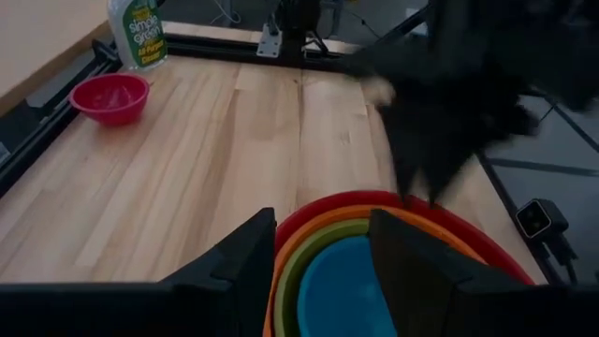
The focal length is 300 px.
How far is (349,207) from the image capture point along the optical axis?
31.9 cm

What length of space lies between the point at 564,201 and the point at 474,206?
2.037 m

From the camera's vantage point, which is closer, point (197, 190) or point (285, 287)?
point (285, 287)

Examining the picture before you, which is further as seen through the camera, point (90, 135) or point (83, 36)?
point (83, 36)

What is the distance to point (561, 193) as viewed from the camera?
6.525 feet

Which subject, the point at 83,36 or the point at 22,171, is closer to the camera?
the point at 22,171

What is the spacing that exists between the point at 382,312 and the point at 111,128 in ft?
1.636

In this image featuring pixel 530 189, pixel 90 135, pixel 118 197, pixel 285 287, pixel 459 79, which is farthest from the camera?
pixel 530 189

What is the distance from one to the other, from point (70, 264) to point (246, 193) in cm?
22.3

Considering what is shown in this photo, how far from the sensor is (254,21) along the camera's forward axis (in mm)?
2887

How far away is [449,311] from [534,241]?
0.481m

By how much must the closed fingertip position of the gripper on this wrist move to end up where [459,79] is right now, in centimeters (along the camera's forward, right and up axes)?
(8.5, 9.2, 7.9)

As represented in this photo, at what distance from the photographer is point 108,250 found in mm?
360

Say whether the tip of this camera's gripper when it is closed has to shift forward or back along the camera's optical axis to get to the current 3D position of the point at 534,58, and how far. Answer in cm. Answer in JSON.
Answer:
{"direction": "forward", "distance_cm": 6.2}

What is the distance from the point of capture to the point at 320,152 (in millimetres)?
530

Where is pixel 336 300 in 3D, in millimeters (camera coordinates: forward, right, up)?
(293, 34, -125)

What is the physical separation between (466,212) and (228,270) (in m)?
0.493

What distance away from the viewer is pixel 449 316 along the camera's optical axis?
61mm

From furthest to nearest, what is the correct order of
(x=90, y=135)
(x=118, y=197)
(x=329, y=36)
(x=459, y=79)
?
(x=329, y=36)
(x=90, y=135)
(x=118, y=197)
(x=459, y=79)

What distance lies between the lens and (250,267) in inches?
2.63

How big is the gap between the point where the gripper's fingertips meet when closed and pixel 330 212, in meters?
0.206

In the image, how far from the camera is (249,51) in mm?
725

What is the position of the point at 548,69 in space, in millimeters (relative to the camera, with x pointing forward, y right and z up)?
(167, 138, 57)

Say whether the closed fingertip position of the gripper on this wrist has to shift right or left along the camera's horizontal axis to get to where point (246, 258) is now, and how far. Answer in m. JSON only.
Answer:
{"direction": "left", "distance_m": 0.022}

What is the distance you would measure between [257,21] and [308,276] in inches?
121.89

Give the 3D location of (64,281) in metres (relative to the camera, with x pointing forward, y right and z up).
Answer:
(0.329, -0.261, -0.120)

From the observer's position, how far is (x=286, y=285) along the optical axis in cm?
26.7
